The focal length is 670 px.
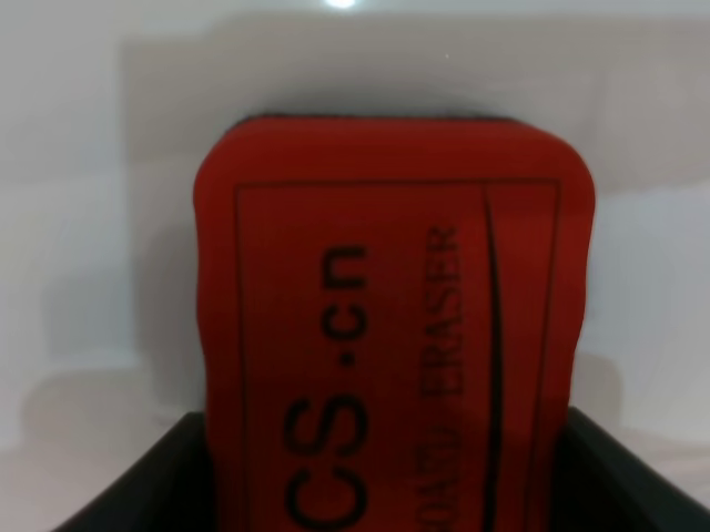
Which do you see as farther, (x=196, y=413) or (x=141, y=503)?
(x=196, y=413)

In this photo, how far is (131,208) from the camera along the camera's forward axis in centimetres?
10.1

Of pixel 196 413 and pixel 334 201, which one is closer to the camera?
pixel 334 201

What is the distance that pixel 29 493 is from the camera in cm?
11.7

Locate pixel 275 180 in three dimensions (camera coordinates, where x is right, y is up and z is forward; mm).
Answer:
(-12, 13, 95)

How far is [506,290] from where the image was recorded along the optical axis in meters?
0.103

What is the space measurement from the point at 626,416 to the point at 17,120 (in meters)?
0.109

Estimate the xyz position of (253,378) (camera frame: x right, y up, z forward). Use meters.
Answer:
(-0.016, -0.017, 0.103)

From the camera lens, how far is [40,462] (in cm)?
11.5

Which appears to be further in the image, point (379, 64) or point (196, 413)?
point (196, 413)

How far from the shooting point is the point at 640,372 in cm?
11.8

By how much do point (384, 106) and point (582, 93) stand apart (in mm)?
29

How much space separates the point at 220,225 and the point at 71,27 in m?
0.033

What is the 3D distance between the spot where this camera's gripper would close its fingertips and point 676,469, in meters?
0.055

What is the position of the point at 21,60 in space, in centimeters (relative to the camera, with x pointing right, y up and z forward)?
(-4.6, 2.9, 9.3)

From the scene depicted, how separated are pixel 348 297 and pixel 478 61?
0.039 meters

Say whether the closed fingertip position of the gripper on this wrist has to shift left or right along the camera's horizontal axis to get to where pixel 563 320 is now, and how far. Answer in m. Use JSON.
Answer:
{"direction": "right", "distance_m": 0.028}

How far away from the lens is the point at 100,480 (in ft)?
0.391

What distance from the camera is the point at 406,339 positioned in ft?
0.339

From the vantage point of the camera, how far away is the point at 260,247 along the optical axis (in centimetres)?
9.7

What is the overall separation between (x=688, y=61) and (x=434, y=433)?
68 mm

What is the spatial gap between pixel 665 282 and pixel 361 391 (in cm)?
5.4

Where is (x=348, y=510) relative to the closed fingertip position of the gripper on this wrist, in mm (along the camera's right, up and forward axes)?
(-5, -9, -13)

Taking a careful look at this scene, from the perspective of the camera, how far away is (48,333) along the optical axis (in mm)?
107
